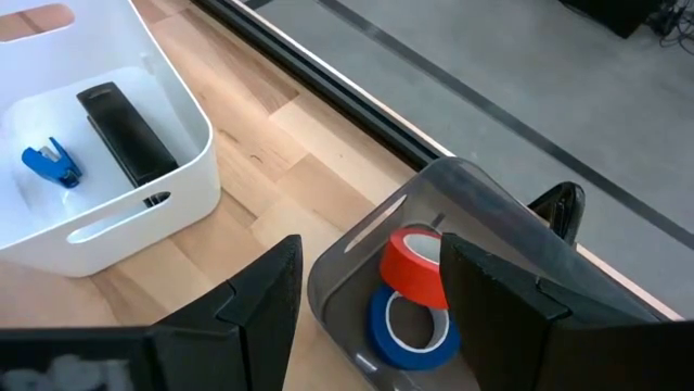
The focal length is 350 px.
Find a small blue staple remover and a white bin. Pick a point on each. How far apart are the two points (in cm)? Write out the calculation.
Small blue staple remover: at (54, 166), depth ≈ 25.4 cm
White bin: at (76, 228), depth ≈ 18.8 cm
Difference in the image plane ≈ 7.7 cm
Depth difference = 25.4 - 18.8 = 6.6 cm
Distance = √(difference in the image plane² + depth difference²) = √(7.7² + 6.6²) = 10.1 cm
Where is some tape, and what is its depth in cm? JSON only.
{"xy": [410, 276], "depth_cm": 21.6}
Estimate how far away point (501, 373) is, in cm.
7.4
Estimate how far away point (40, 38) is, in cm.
27.4
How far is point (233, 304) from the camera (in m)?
0.064
